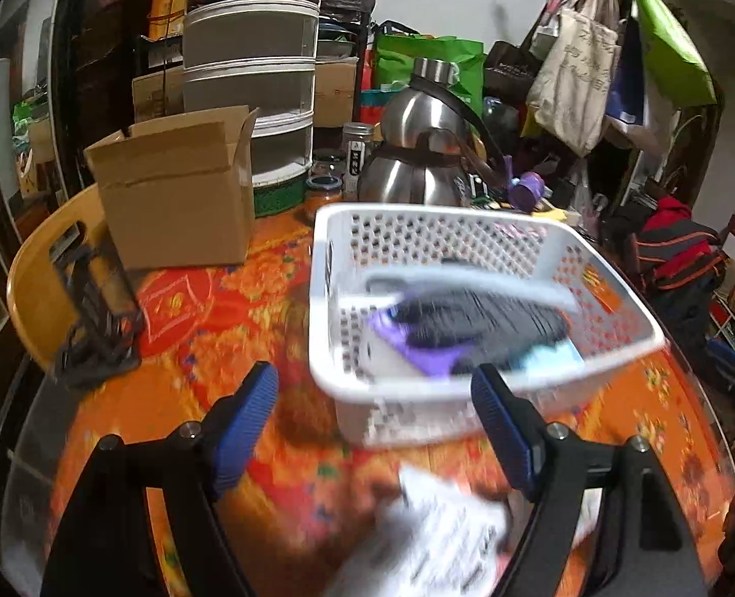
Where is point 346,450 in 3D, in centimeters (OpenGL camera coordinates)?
(-1.8, -12.7, -23.9)

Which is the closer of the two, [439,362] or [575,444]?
[575,444]

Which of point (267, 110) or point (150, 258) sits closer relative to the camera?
point (150, 258)

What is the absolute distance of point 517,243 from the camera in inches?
13.41

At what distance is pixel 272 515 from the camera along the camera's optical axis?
0.189 m

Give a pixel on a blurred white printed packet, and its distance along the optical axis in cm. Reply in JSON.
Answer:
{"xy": [433, 545], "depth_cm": 15.3}

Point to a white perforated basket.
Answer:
(331, 287)

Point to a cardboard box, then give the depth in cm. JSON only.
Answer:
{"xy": [178, 191], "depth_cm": 31.0}

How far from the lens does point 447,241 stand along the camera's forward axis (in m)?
0.332

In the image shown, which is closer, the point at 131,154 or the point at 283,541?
the point at 283,541

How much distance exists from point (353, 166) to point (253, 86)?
23.2 centimetres

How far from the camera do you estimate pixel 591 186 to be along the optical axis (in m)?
0.713

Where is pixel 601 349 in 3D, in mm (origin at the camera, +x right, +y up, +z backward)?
(248, -58, -260)

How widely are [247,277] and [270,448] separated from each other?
231 mm

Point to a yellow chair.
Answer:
(42, 277)

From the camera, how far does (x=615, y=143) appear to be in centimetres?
64.6

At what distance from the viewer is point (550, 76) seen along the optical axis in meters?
0.545

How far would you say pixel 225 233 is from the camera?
0.366 metres

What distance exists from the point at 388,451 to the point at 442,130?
1.150ft

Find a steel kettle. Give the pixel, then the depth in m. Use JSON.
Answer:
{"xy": [423, 165], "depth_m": 0.362}

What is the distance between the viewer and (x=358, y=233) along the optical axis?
0.311 m

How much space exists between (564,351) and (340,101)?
84.3 centimetres
